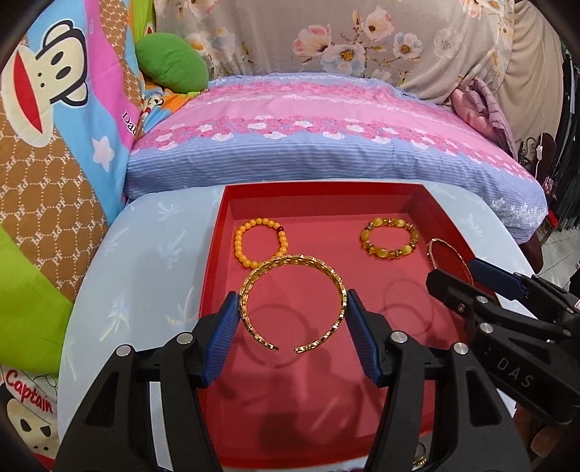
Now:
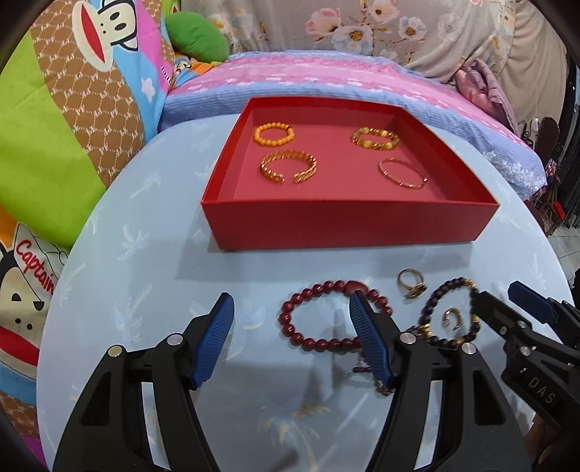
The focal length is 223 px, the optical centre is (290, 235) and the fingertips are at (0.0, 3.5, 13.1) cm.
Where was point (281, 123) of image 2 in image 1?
[269, 220]
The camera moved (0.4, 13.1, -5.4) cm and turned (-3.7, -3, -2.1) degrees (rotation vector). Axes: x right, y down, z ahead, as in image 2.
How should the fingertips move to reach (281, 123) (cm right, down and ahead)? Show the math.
In image 1: (269, 220)
Lens distortion: too large to triangulate
Estimated depth ≈ 30.0 cm
Right of the camera ≈ -1.2 cm
Down from the camera ≈ -16.5 cm
From the fingertips = (right, down, depth) - fingertips = (-1.2, -16.5, 30.0) - (0.0, 3.5, 13.1) = (-1.2, -20.0, 16.9) cm
Between the fingers? no
